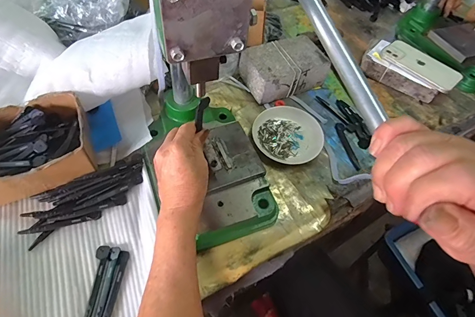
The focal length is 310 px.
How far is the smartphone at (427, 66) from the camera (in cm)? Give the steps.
Opposite edges: (386, 46), (455, 86)
True size parallel to the image plane ≈ 15.9 cm
Size in pixels = √((455 − 386)² + (86 − 46)²) = 80 px
Depth = focal length × true size ÷ size in pixels = 310 × 15.9 ÷ 80 = 61.6 cm
